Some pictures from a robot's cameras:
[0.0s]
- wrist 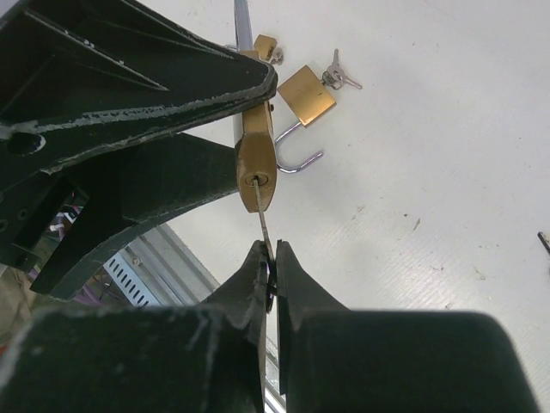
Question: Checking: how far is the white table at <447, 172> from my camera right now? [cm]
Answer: 38.7 centimetres.

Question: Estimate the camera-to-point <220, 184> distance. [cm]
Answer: 16.8 centimetres.

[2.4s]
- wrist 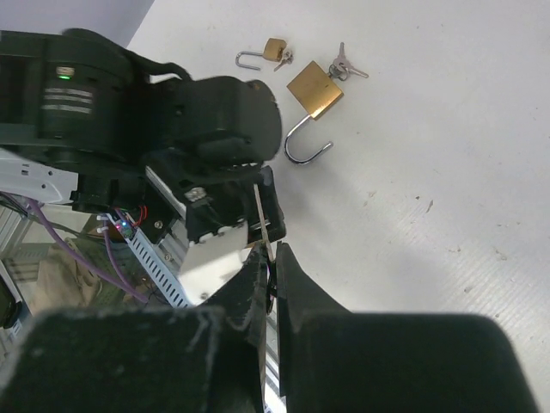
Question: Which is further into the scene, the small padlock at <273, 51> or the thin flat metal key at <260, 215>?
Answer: The small padlock.

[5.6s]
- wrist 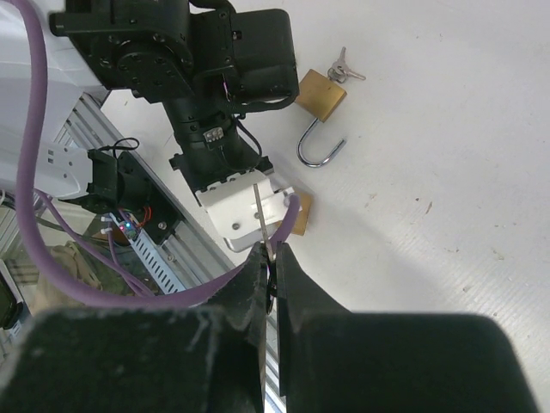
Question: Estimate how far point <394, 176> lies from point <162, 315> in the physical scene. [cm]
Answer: 41.7 centimetres.

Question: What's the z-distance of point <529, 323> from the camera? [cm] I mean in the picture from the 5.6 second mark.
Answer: 33.8 centimetres.

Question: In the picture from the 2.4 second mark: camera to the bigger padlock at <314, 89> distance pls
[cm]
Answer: 44.5 centimetres.

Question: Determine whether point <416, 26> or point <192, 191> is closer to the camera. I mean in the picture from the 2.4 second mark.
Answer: Point <192, 191>.

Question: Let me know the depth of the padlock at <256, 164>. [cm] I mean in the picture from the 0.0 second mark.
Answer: 12.7 centimetres.

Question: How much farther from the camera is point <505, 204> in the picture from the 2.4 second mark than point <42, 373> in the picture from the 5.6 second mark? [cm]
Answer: 32.1 centimetres.

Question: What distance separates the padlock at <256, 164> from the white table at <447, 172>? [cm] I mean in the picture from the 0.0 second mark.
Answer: 33.3 centimetres.

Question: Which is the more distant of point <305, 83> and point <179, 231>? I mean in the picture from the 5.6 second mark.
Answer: Point <179, 231>.

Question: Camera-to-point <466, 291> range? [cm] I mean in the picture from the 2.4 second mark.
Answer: 35.9 centimetres.

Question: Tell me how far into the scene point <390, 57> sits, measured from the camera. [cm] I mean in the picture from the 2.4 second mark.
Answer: 42.0 centimetres.

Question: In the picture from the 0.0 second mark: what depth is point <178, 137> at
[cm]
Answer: 17.8 centimetres.

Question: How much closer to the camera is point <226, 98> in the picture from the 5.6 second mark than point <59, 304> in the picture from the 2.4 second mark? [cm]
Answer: 62.1 centimetres.

